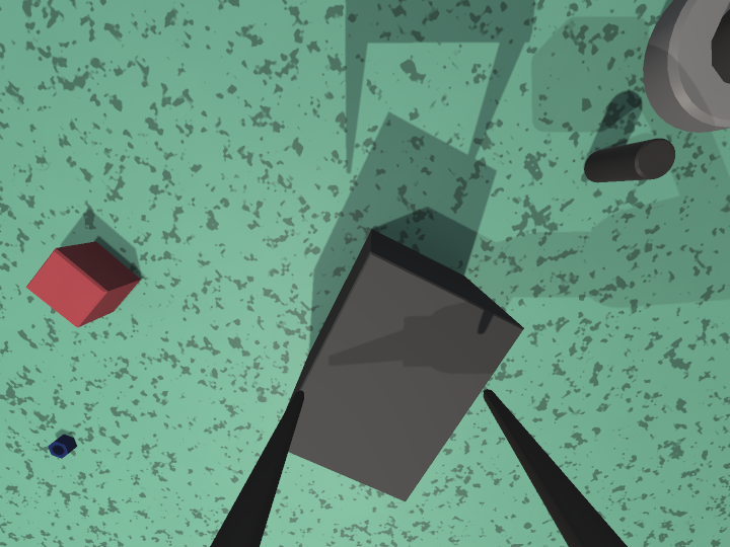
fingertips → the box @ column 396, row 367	2.3 cm
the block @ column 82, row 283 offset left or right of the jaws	19.9 cm to the left
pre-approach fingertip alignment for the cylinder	13.6 cm to the right, 9.6 cm up
